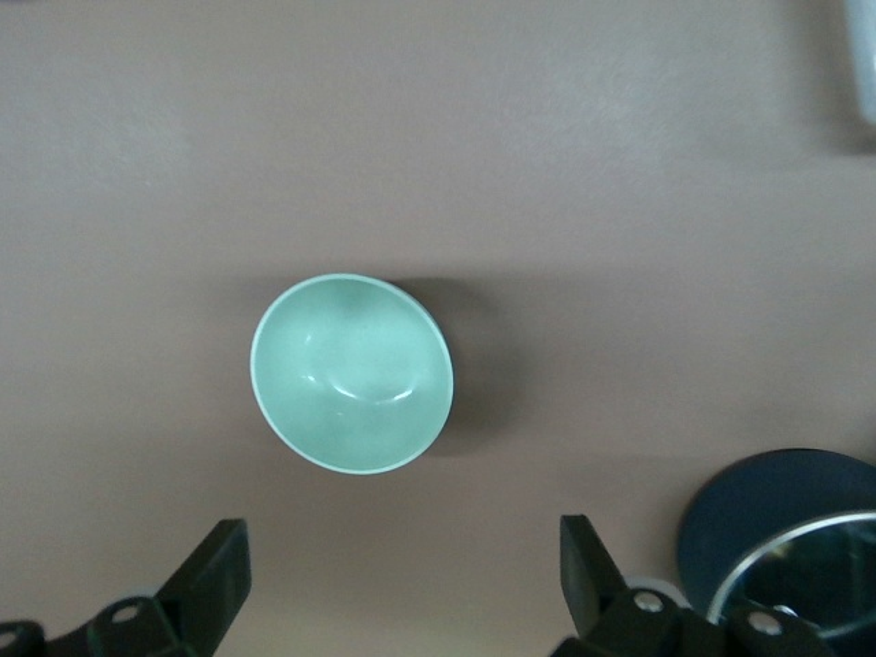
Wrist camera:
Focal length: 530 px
Q1. does the gripper need to shift left to line up with the sage-green bowl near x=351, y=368
(Y/N)
A1. Y

Q2. depth from camera for the sage-green bowl
A2. 39.6 centimetres or so.

